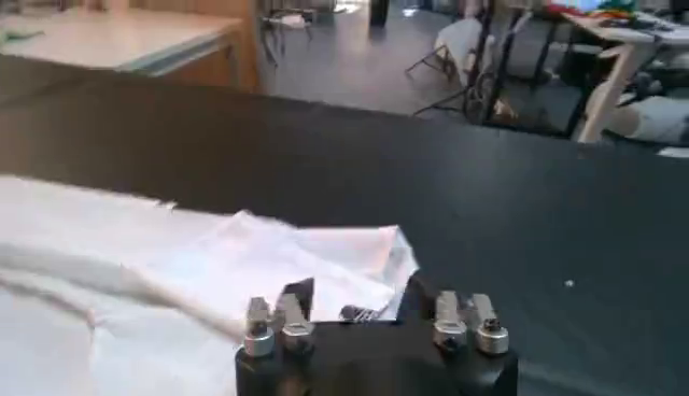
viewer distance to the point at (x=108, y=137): 53.2 centimetres.
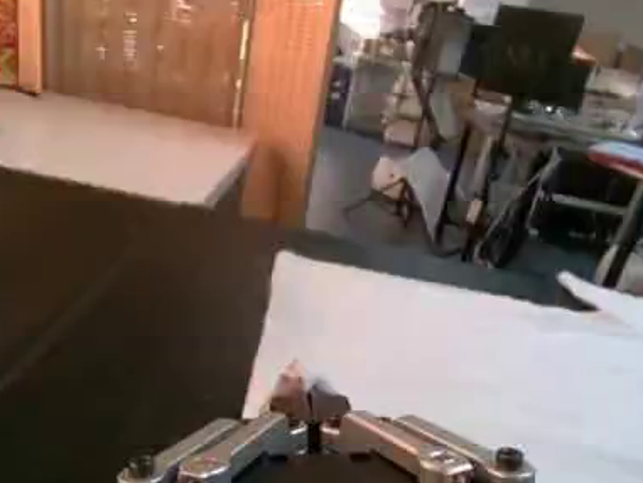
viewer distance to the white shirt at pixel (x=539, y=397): 45.7 centimetres.
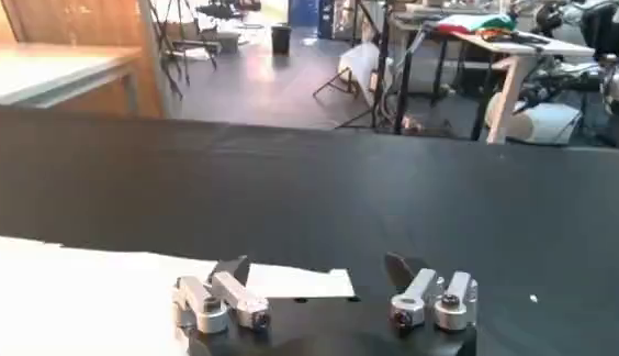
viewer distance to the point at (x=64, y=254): 30.9 centimetres.
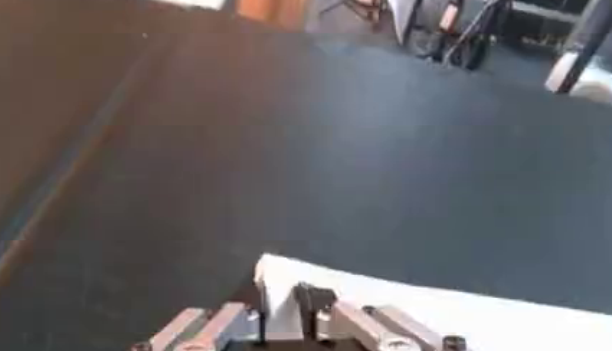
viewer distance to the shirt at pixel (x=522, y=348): 24.0 centimetres.
